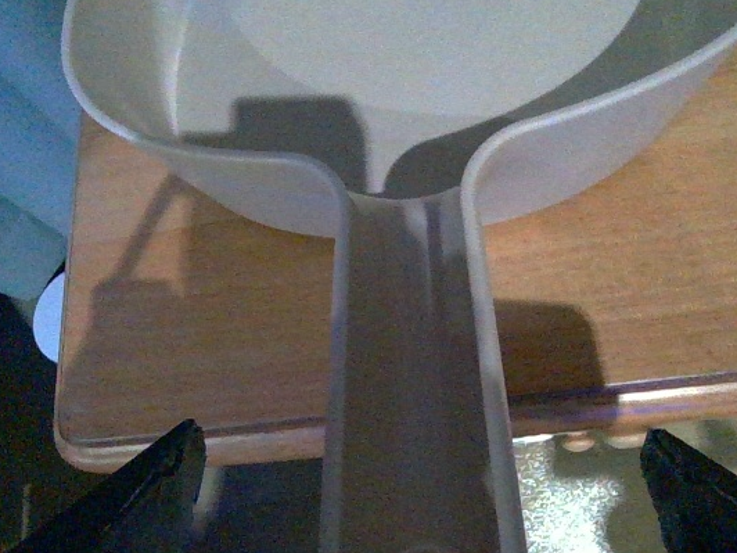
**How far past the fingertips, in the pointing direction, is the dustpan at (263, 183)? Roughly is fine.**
6 centimeters

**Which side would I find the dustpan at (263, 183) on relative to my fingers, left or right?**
left

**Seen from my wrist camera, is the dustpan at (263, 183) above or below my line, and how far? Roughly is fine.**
up 3 centimeters

